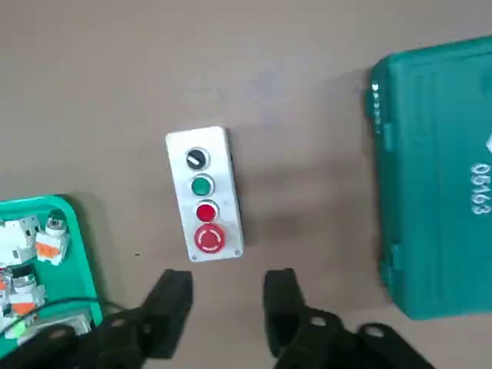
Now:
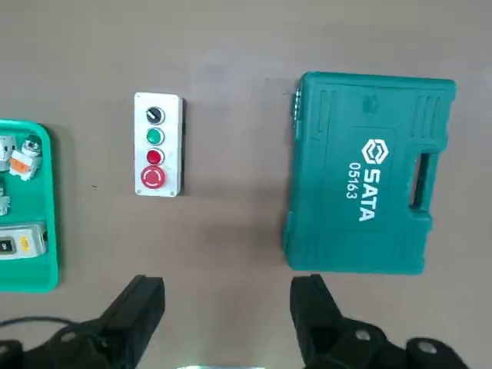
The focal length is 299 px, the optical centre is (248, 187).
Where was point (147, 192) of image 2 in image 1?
[206, 257]
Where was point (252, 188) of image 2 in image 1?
[331, 220]
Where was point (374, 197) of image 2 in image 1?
out of view
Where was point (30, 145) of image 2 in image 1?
[53, 223]
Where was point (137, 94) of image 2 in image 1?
[168, 136]
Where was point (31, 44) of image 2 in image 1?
[30, 103]
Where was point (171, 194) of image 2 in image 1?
[237, 253]
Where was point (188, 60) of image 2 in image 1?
[221, 77]
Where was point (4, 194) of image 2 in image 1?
[37, 283]
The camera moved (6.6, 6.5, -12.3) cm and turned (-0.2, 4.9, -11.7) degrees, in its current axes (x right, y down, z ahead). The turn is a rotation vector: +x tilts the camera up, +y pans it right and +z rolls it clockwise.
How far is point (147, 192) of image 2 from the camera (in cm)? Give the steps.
Same point in image 1: (206, 257)
Lens distortion: small
With the camera's turn undone = (206, 257) rotated by (0.2, -4.9, 11.7) degrees = (166, 244)
Disparity in y = 244 - 192 = 52 px
Pixels from centre = 244 - 187 = 57 px
Depth = (focal length * move down - pixels from centre * move ahead) / disparity = (299 * 6.5 - 57 * (-12.3)) / 52 = (1943.5 - (-701.1)) / 52 = 2644.6 / 52 = 50.9 cm
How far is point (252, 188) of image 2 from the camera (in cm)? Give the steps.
Same point in image 1: (331, 220)
Lens distortion: small
With the camera's turn undone = (331, 220) rotated by (0.2, -4.9, 11.7) degrees = (296, 232)
Disparity in x = 296 - 252 = 44 px
Pixels from centre = 296 - 248 = 48 px
Depth = (focal length * move right - pixels from centre * move ahead) / disparity = (299 * 6.6 - 48 * (-12.3)) / 44 = (1973.4 - (-590.4)) / 44 = 2563.8 / 44 = 58.3 cm
